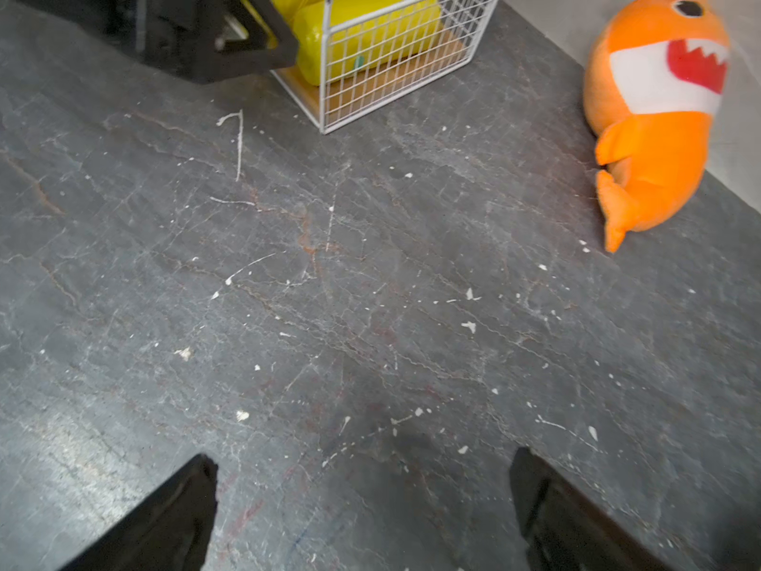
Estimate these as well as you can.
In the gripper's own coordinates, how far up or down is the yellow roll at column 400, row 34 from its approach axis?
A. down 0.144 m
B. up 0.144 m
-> B.
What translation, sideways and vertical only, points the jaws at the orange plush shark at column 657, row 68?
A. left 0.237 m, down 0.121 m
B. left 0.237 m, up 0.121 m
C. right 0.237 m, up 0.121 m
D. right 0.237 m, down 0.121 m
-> C.
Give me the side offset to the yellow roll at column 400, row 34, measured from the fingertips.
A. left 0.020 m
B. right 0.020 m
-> B.
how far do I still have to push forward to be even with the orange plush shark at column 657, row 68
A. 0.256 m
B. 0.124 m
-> A.
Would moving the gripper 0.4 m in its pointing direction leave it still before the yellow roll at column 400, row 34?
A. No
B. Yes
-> A.
